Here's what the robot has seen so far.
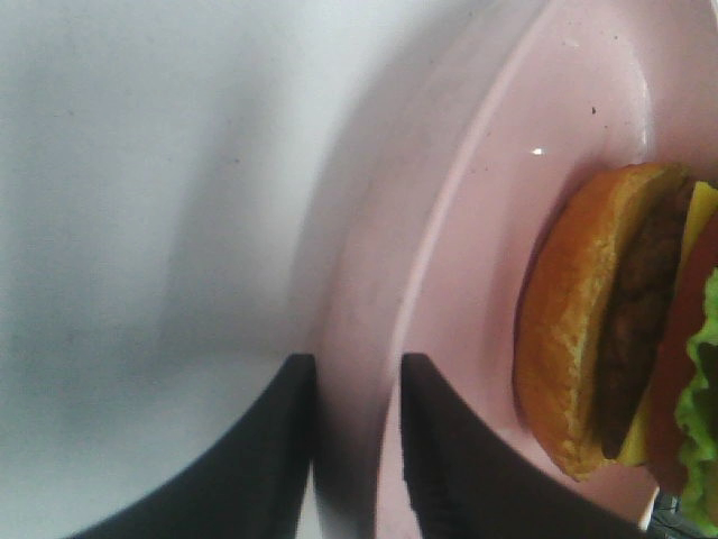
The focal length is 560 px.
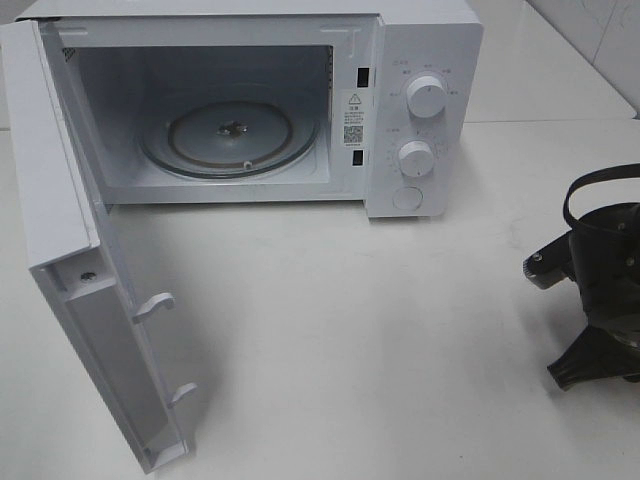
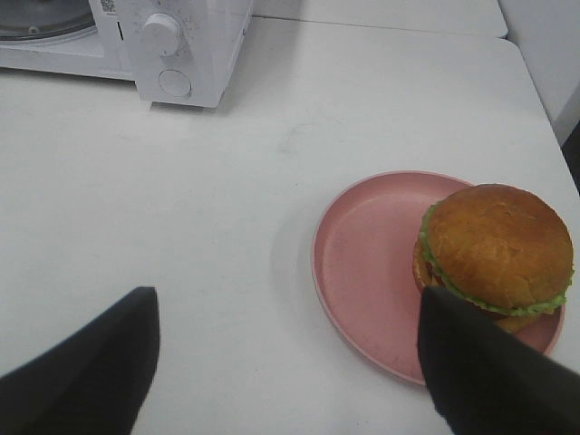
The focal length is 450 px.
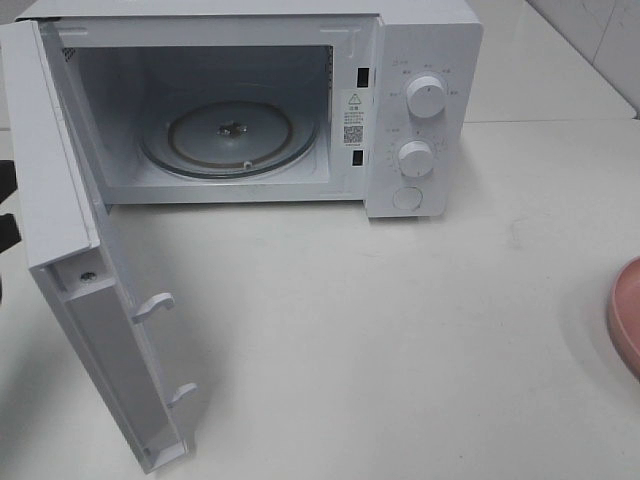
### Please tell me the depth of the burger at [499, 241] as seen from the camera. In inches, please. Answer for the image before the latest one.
12.1

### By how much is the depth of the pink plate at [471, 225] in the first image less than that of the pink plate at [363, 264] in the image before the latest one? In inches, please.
10.0

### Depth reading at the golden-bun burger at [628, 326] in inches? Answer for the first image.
5.7

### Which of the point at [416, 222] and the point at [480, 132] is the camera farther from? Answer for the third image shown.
point at [480, 132]

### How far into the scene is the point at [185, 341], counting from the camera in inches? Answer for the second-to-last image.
14.1

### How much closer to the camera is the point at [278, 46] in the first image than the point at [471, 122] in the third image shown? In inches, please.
16.4

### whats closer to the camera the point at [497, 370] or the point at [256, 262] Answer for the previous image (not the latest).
point at [497, 370]

